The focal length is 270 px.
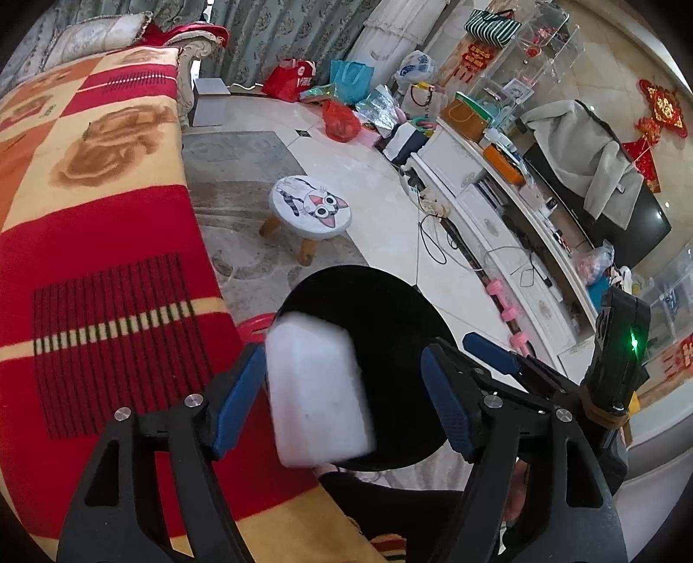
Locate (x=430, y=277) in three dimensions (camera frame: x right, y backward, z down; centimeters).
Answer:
(39.3, -115.4, -2.5)

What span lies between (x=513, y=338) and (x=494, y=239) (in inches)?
21.52

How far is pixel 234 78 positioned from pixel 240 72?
6.5cm

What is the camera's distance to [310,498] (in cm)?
12.9

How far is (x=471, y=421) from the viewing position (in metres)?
0.07

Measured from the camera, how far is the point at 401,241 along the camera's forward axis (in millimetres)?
1205

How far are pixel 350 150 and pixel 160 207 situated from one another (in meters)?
1.54

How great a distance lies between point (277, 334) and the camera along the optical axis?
0.19 meters

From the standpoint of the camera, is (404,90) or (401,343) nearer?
(401,343)

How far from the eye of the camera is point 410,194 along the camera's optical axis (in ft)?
4.92

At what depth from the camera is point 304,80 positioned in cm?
157.3

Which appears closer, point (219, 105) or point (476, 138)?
point (219, 105)

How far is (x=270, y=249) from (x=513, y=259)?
3.996 feet

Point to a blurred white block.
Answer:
(318, 390)

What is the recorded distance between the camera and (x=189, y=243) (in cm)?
19.0

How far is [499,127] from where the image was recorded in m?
1.23

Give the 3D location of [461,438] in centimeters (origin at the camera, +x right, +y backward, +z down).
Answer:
(3.6, -6.5, 4.6)

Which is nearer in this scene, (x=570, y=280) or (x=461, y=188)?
(x=570, y=280)
